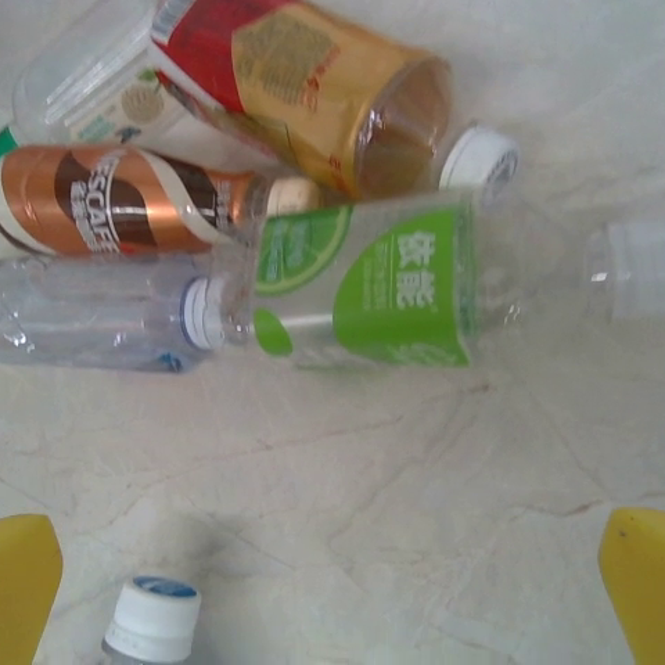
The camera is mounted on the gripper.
Q1. If a vertical line through the gripper splits the frame and I delete the piece lacking the pale-label bottle at (90,69), is it the left or right piece that gets deleted?
A1. right

Q2. Is the red-and-gold bottle at (297,76) the wrong answer to 'which is more to the left in this image, the red-and-gold bottle at (297,76) or the pale-label bottle at (90,69)?'
A2. yes

Q3. With only leftward moves allowed in the camera's view, which of the green-label bottle at (381,283) or the brown-label bottle at (132,202) should be moved to close the gap between them?
A3. the green-label bottle

Q4. If the red-and-gold bottle at (297,76) and the brown-label bottle at (132,202) were both pushed leftward across the camera's view, which of the brown-label bottle at (132,202) or the red-and-gold bottle at (297,76) would be in the lead?
A4. the brown-label bottle

